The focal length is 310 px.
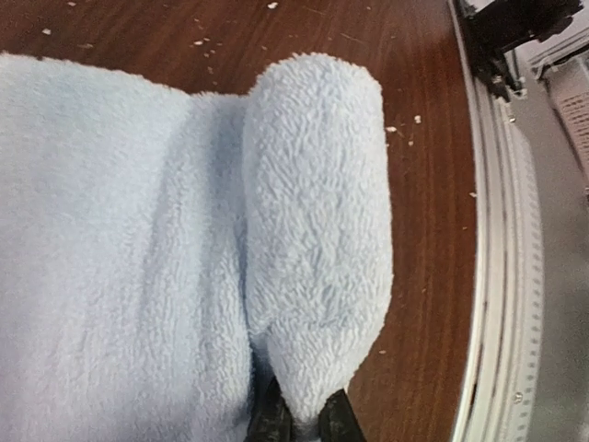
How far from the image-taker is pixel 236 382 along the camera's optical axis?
3.14 inches

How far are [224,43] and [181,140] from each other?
2.74 inches

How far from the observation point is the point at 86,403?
0.065 m

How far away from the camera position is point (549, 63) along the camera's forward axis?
0.425 metres

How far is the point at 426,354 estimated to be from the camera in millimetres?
146

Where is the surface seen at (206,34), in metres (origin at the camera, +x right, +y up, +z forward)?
(-0.047, 0.095, 0.125)

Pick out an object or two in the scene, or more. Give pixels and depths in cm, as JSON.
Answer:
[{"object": "fat little roll", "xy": [317, 230], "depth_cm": 7.8}]

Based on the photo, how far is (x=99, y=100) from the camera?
0.082 m

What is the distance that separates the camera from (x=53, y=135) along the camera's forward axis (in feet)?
0.238

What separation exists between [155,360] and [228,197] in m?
0.054

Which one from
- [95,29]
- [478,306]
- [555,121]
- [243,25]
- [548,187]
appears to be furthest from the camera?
[555,121]

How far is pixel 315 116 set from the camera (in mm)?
76

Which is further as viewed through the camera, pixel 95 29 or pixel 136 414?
pixel 95 29

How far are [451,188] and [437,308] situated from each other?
80 mm

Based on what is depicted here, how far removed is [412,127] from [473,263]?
0.097 m

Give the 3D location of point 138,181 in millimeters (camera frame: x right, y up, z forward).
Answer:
(-51, 15, 86)

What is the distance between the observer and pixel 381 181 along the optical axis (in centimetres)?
8.1

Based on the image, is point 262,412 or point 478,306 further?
point 478,306
